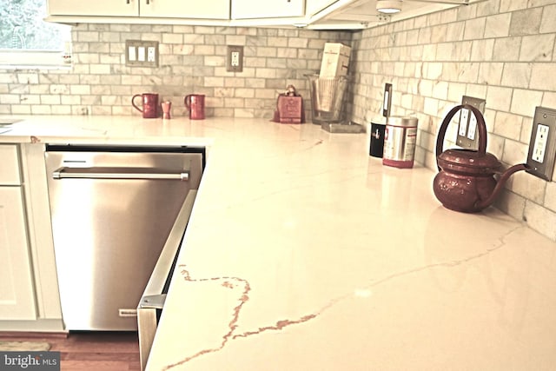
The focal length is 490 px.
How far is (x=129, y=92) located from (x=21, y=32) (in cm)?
68

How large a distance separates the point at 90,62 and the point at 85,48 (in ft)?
0.26

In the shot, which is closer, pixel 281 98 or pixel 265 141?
pixel 265 141

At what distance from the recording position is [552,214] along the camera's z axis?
1028mm

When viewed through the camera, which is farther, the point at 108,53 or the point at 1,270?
the point at 108,53

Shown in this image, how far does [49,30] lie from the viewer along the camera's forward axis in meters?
2.74

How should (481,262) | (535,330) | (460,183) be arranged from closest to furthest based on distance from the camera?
(535,330)
(481,262)
(460,183)

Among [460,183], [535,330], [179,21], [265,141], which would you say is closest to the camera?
[535,330]

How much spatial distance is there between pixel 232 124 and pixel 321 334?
78.5 inches

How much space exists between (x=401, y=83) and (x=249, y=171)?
30.8 inches

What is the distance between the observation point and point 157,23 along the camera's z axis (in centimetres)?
247

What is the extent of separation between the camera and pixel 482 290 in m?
0.78

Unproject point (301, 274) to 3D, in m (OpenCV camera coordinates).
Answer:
(0.04, 0.15, 0.81)

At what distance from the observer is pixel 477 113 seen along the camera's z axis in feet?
3.75

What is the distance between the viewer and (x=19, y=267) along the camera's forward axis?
2170 millimetres

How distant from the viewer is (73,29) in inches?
103

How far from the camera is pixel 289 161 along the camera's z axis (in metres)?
1.69

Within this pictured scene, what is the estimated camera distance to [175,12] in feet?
7.91

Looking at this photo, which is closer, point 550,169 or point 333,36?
point 550,169

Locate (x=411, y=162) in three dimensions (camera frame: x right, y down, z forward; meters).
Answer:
(0.44, -0.08, 1.63)

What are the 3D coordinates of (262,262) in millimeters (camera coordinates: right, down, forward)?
(-26, 134, 849)

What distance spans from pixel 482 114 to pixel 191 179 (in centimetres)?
124

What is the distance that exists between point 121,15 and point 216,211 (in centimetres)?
168
